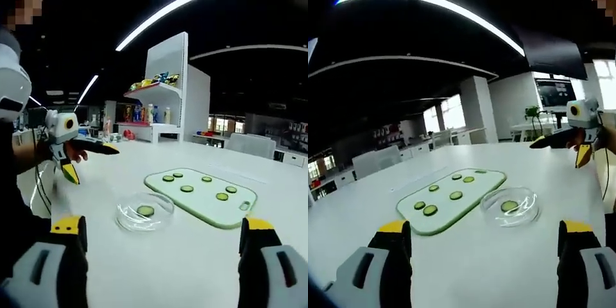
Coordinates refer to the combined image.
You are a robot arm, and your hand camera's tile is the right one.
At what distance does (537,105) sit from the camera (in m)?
3.900

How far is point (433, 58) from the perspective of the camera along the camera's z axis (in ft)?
8.418

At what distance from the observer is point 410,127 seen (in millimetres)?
5999

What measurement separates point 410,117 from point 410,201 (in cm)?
638.5

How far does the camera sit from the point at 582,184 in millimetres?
206

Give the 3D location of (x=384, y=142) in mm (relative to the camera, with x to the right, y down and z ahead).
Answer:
(-3344, -505, 5077)

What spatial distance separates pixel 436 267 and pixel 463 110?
202.11 inches

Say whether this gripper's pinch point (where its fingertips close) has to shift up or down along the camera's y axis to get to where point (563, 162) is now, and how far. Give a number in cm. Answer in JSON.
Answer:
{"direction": "up", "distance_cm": 2.6}

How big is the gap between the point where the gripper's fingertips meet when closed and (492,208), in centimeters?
14.0

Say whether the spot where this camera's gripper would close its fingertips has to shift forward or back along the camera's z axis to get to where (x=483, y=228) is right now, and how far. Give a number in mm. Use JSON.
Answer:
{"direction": "forward", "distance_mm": 73}

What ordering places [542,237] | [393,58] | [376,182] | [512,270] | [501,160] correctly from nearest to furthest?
[512,270]
[542,237]
[501,160]
[376,182]
[393,58]

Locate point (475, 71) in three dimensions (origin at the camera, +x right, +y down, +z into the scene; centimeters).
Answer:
(34.9, -284.9, 406.4)

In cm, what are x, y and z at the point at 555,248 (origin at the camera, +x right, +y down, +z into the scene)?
(11.2, 12.1, 11.0)

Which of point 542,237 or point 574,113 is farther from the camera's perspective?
point 574,113

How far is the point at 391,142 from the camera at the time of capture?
5.308 metres

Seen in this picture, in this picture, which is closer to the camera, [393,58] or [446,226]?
[446,226]

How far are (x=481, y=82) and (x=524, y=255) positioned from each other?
5.127 m

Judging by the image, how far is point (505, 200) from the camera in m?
0.258

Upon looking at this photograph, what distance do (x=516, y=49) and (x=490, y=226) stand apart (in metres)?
3.509

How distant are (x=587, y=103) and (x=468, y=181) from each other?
1.243ft

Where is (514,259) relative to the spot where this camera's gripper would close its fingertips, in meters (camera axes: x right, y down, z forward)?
(0.041, 0.078, -0.002)

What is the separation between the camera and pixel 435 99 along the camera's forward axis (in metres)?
5.844

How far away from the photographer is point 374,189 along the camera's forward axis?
0.511 meters

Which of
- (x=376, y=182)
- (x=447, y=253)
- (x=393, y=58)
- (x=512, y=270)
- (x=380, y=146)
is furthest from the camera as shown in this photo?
(x=380, y=146)

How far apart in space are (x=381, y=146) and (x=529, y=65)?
19.052 feet

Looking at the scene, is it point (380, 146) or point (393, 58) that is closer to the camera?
point (393, 58)

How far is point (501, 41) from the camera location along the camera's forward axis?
2394 millimetres
